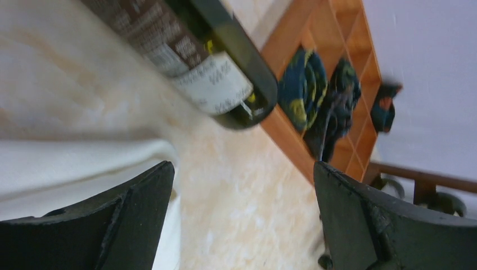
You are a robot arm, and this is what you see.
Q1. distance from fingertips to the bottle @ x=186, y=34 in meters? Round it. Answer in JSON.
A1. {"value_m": 0.09}

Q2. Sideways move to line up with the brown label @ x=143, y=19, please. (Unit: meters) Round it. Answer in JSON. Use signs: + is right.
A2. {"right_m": -0.06}

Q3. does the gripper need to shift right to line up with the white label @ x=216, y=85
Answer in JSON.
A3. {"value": false}

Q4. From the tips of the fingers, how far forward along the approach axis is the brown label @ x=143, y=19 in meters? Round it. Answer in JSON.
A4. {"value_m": 0.06}

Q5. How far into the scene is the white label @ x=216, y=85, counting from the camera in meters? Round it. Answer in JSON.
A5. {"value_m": 0.18}

